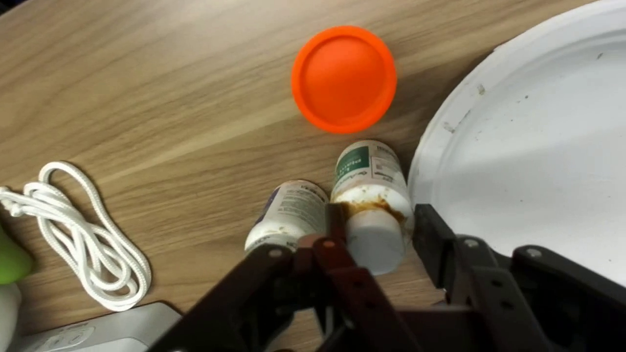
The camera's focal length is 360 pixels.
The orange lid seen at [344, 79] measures 5.0 cm across.
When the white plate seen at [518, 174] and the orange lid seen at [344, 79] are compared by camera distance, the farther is the white plate.
